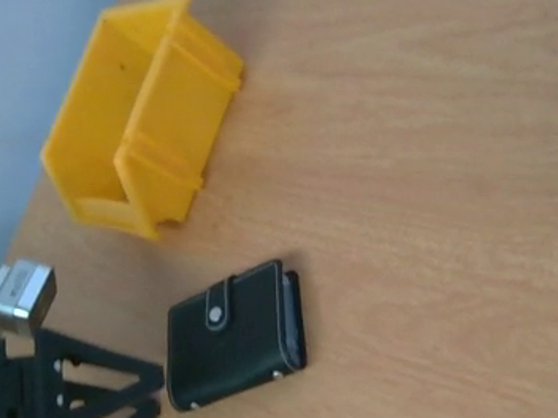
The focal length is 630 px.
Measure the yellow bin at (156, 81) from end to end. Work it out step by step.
Real size ≈ 18.3 cm
Opposite edges: (97, 225), (188, 12)
Apparent size = √((188 - 97)² + (225 - 12)²) = 232 px
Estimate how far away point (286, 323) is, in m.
0.382
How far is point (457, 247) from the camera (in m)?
0.352
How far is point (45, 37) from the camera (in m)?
0.718
